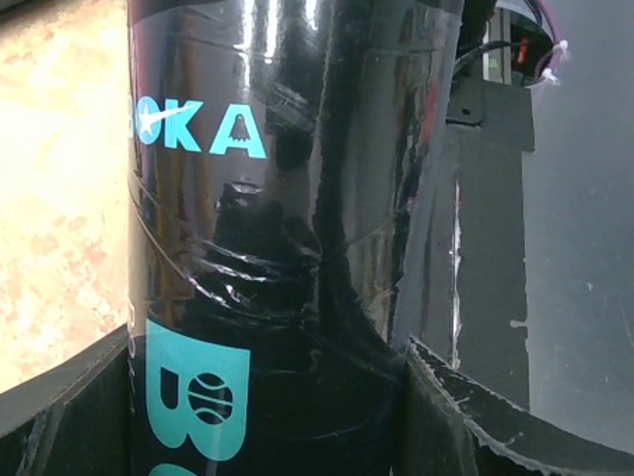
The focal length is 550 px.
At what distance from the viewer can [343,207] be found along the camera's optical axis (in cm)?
8.6

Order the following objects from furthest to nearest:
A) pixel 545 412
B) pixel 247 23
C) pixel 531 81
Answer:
pixel 531 81 → pixel 545 412 → pixel 247 23

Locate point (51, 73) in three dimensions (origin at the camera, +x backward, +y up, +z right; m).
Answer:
(-0.416, 0.128, -0.207)

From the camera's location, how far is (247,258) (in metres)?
0.085

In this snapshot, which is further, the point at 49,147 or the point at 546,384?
the point at 49,147

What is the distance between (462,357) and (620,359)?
109 mm

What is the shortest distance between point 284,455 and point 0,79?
42.5 centimetres

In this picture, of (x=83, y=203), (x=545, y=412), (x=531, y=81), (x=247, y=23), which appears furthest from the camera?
(x=531, y=81)

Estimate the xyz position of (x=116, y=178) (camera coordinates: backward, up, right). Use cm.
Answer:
(-38.4, 4.2, -14.3)

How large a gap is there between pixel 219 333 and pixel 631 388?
14.05 inches

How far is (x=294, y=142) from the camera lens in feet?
0.267

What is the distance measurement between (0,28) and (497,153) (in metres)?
0.408

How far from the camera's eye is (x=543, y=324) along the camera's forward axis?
1.213 feet

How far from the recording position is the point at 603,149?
1.457 feet

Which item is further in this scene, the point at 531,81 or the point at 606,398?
the point at 531,81

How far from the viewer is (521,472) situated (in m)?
0.060

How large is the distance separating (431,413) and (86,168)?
0.353 metres

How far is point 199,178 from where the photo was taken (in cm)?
8.4

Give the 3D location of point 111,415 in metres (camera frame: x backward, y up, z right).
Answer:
(-0.109, -0.036, -0.042)

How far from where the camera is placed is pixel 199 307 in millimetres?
89

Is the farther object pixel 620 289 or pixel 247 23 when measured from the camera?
pixel 620 289

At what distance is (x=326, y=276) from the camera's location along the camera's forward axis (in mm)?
88

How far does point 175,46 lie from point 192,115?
0.011m
